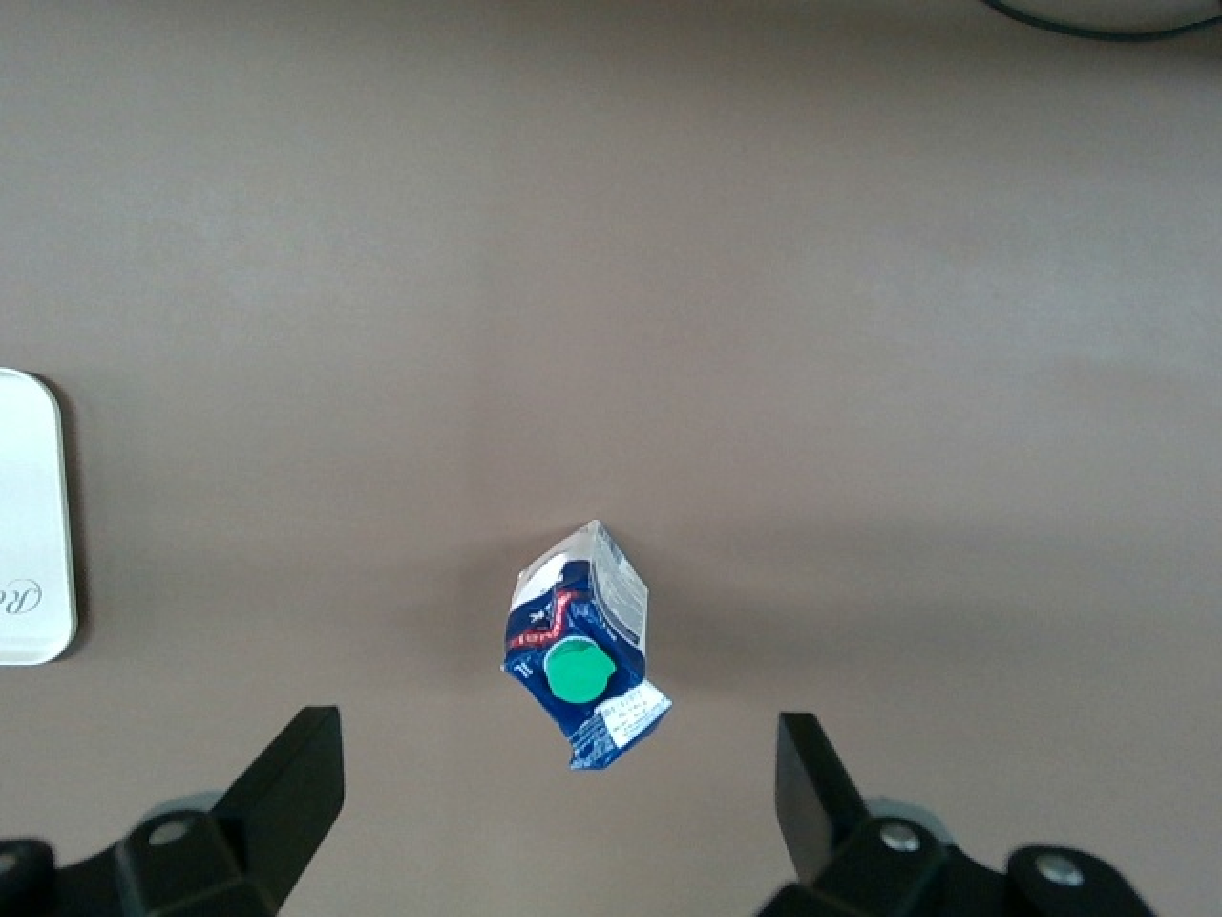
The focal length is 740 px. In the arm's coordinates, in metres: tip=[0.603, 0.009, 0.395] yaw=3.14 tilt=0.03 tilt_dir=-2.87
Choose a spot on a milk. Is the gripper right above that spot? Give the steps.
Milk: pixel (583, 646)
Going straight down, the gripper lands at: (578, 485)
Error right in the image ~ 0.003 m
Error up in the image ~ -0.055 m
Image right, in the arm's axes = (cos(yaw), sin(yaw)) = (cos(3.14), sin(3.14)) = (-1.000, 0.002)
Image up, in the arm's axes = (-sin(yaw), cos(yaw)) = (-0.002, -1.000)
Move = error right * image right + error up * image up = 0.003 * (-1.000, 0.002) + (-0.055) * (-0.002, -1.000) = (-0.003, 0.055) m
Target = tip + move = (0.603, 0.009) + (-0.003, 0.055) = (0.600, 0.064) m
Distance to move = sqrt((-0.003)**2 + 0.055**2) = 0.055 m
Lined up (within 0.02 m)? 0.055 >= 0.02, so no
